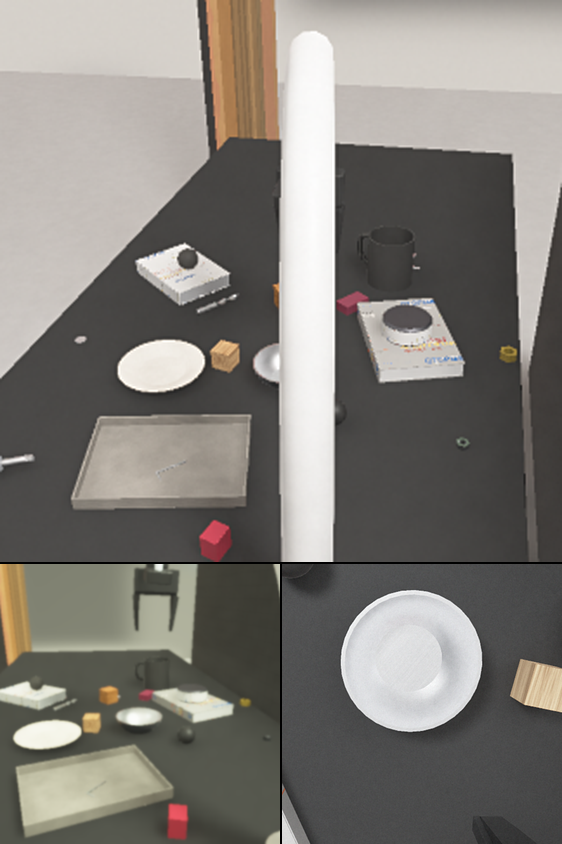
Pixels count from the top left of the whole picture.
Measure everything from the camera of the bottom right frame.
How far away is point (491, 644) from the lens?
1.108ft

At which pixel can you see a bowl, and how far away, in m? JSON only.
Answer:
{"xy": [411, 661], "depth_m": 0.329}

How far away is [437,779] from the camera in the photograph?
0.361m

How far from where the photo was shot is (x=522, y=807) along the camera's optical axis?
0.378 metres

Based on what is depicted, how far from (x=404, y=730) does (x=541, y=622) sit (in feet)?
0.496

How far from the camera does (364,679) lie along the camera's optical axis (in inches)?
12.48

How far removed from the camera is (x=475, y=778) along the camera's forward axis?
365mm

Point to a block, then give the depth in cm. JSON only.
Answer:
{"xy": [542, 685], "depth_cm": 31.6}

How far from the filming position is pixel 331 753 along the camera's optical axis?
1.128ft

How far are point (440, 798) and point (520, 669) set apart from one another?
0.459 ft

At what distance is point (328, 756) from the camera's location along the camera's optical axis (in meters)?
0.344

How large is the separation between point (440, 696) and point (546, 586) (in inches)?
5.07

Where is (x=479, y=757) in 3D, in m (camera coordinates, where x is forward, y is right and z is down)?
(0.361, 0.053, 0.050)

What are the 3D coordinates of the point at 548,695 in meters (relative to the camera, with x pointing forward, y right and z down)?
(0.318, 0.102, -0.007)

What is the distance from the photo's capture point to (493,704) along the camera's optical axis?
35.0 centimetres
